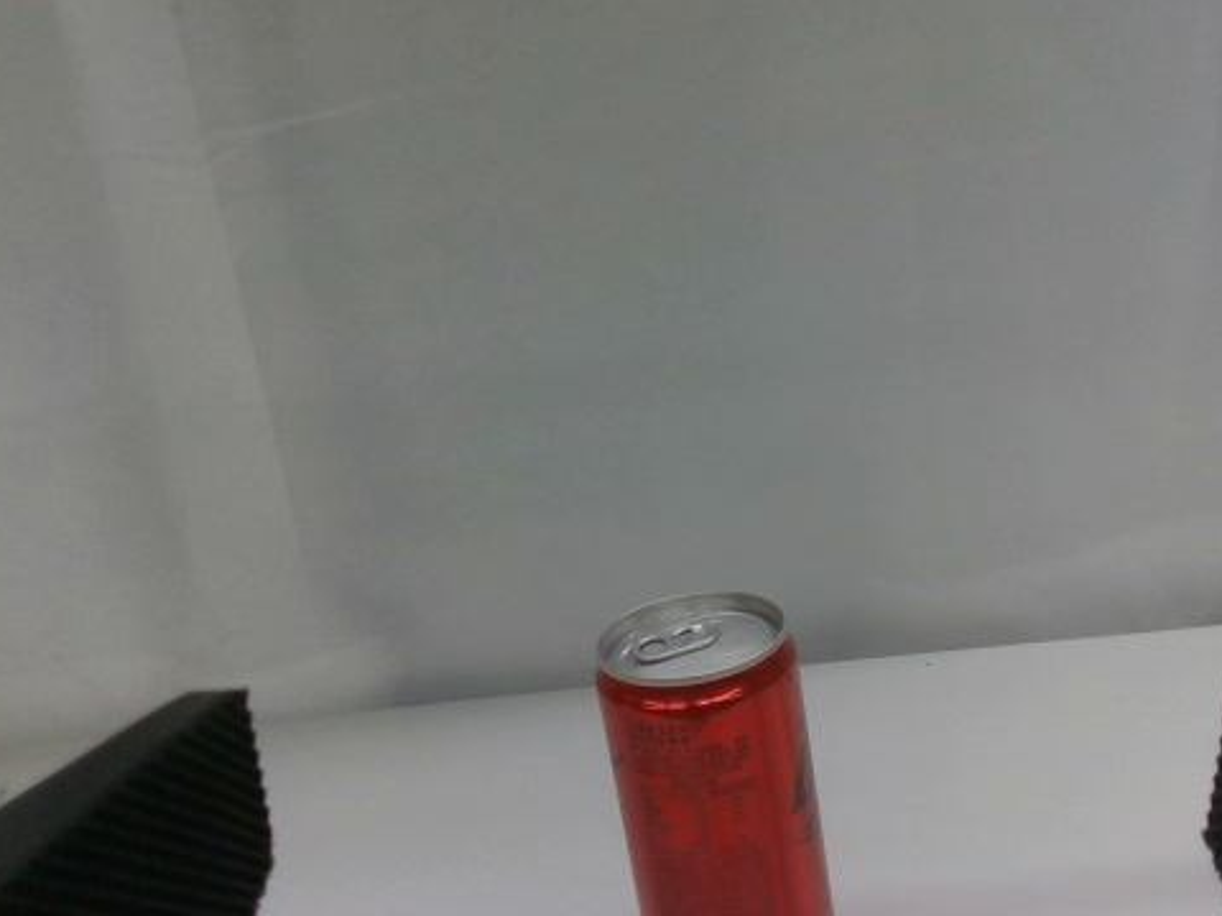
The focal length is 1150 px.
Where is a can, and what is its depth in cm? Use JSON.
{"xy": [697, 651], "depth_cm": 30.5}
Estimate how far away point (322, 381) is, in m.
0.587
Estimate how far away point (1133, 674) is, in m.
0.545
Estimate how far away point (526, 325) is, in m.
0.575
